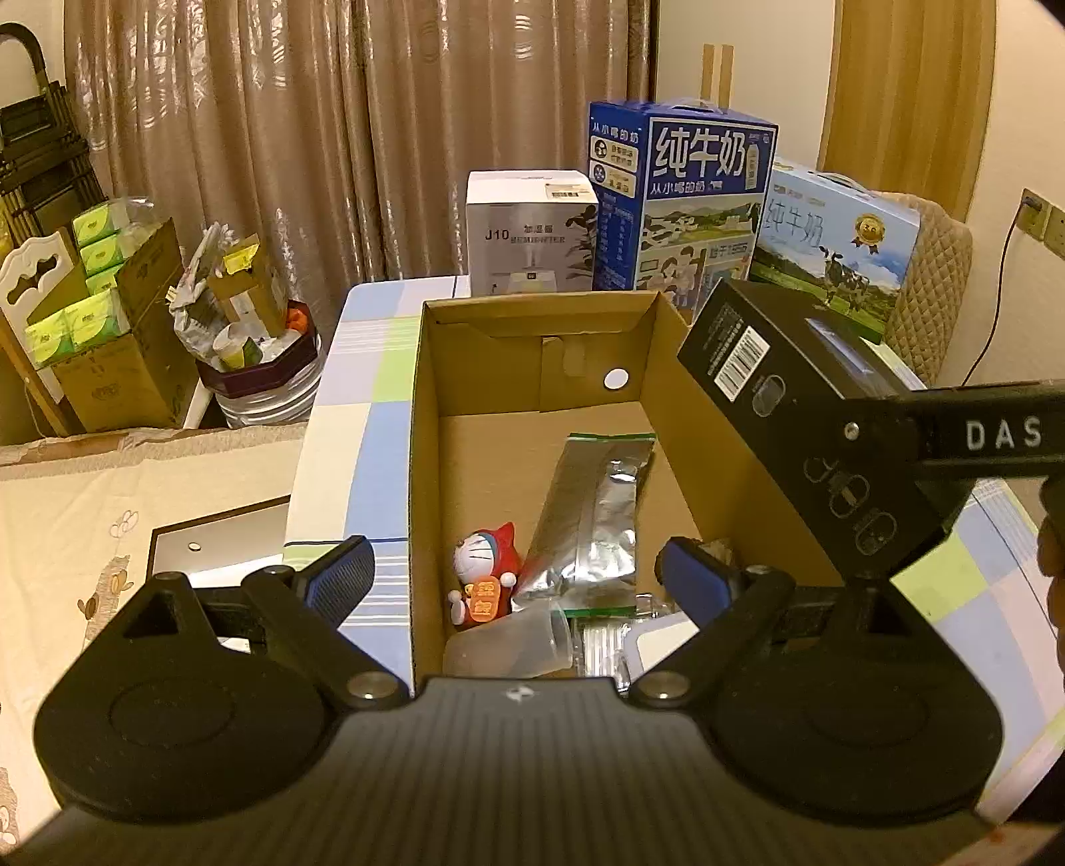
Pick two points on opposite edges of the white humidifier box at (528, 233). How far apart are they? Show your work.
Physical size ≈ 13.1 cm
Endpoints: (466, 233), (595, 233)
Size in the image = 595 - 466 = 129 px
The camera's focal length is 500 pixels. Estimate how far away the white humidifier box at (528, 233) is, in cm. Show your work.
Depth = focal length × physical size / size in the image = 500 × 13.1 / 129 = 50.8 cm
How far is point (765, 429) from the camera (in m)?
0.163
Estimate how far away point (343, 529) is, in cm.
38.6
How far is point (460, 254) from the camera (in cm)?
155.5
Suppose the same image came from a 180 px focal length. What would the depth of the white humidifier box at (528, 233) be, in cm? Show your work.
Depth = focal length × physical size / size in the image = 180 × 13.1 / 129 = 18.3 cm
